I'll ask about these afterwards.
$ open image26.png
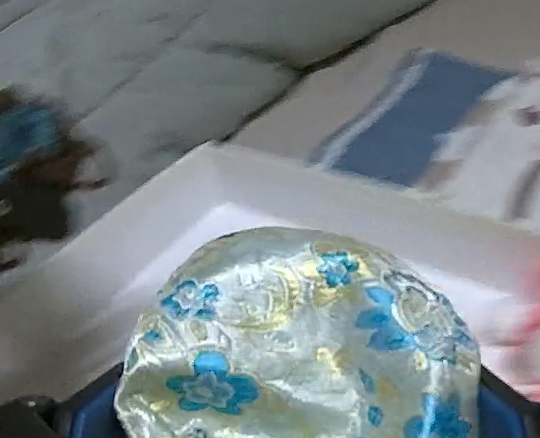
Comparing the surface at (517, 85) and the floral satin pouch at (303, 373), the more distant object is the surface at (517, 85).
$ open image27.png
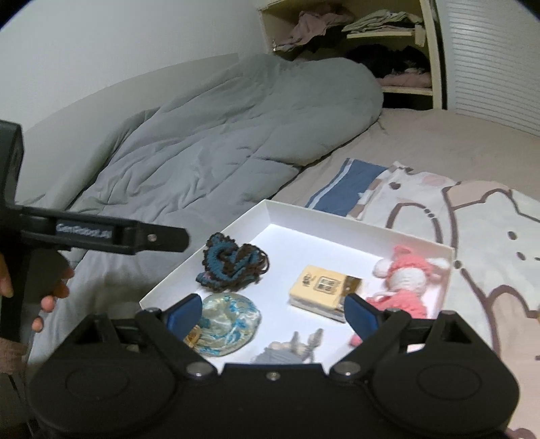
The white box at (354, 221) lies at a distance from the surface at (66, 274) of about 0.331 m.
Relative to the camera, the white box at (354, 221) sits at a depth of 0.329 m.
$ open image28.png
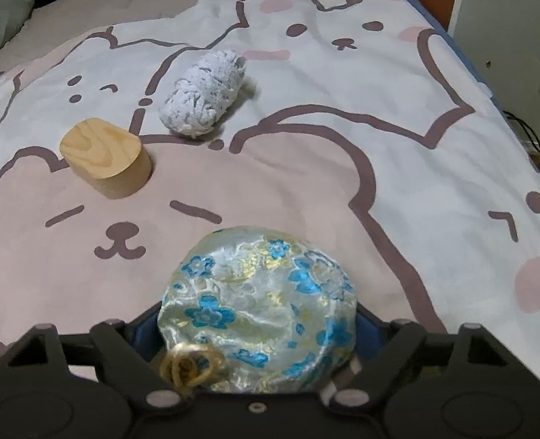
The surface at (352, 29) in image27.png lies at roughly 0.783 m from the camera.
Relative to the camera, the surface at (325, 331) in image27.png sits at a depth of 0.258 m.
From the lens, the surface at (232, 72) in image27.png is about 0.719 m away.
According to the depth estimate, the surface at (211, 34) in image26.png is 0.482 m from the camera.
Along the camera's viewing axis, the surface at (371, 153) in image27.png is 0.600 m out.
